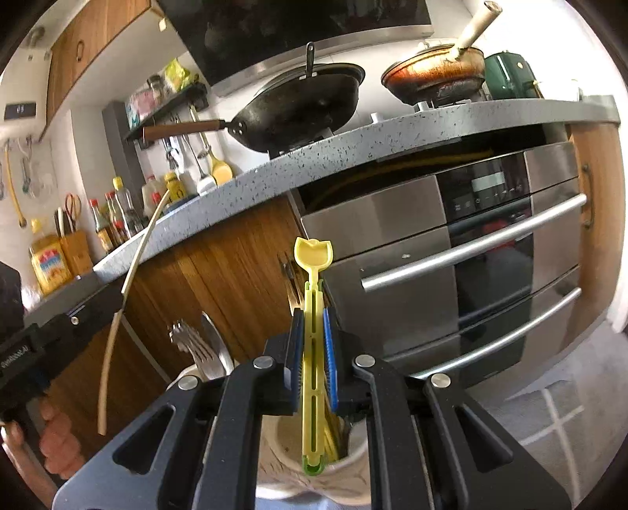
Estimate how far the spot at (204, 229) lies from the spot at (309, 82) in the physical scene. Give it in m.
around 0.348 metres
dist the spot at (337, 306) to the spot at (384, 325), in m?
around 0.089 metres
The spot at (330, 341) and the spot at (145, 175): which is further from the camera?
the spot at (145, 175)
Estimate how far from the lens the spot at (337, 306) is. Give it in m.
around 0.374 metres
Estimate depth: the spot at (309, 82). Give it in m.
around 0.391 metres
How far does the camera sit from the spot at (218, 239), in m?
around 0.348 metres
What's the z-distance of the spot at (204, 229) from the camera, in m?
around 0.344 metres
